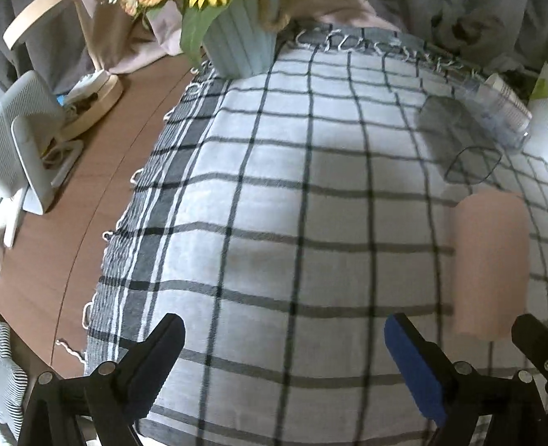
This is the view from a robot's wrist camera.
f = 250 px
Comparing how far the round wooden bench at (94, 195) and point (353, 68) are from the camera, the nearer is the round wooden bench at (94, 195).
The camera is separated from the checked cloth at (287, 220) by 0.213 meters.
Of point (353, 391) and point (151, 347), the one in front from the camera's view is point (151, 347).
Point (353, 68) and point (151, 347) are 0.424 meters apart.
